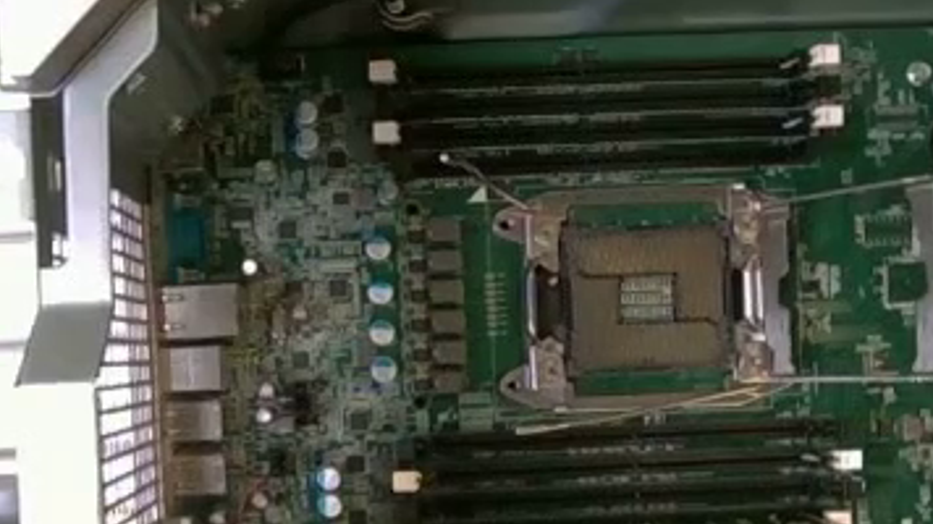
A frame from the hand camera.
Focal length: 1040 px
How far should the jaws open to grab the CPU socket at [653, 307] (cm)? Just the number.
8.5
Camera distance of the motherboard at [617, 360] (cm)? Just the number.
35.6
